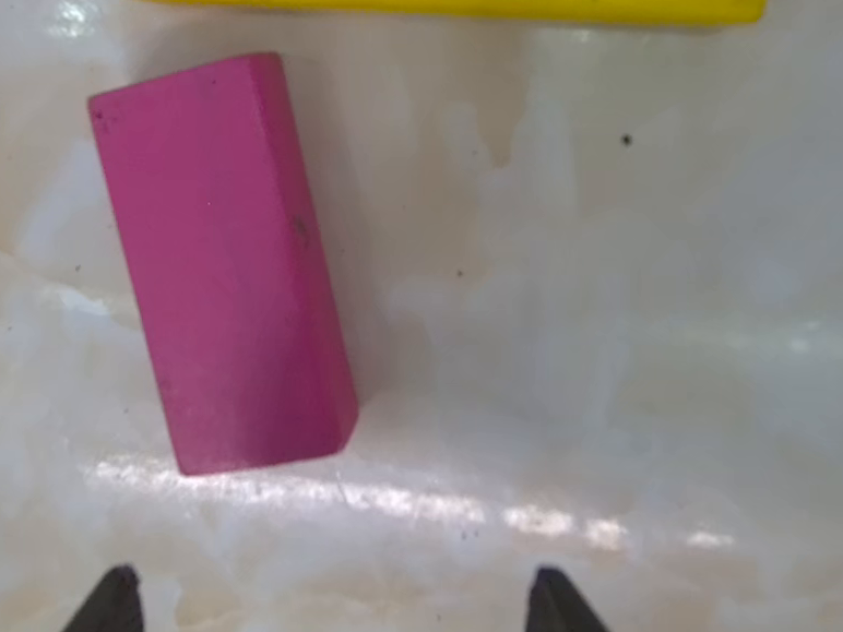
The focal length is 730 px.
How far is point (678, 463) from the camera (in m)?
0.121
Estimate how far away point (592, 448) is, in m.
0.123
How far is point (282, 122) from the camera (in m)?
0.117
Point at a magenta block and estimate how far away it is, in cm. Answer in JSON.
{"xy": [193, 133], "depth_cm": 11.4}
